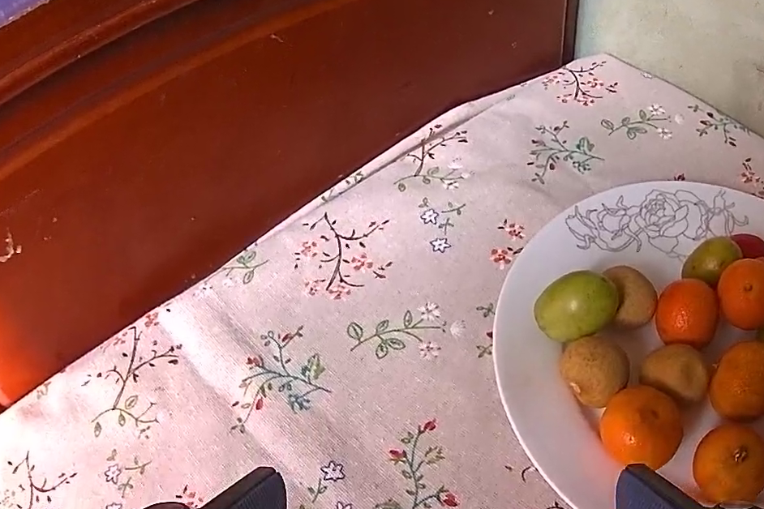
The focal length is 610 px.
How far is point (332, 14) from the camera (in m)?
0.262
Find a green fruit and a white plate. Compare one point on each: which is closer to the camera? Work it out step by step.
Green fruit: pixel (580, 301), depth: about 23.8 cm
White plate: pixel (647, 228), depth: about 29.4 cm
Comparison: 23.8 < 29.4
Answer: green fruit
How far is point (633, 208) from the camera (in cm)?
29.8
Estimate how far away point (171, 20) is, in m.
0.207
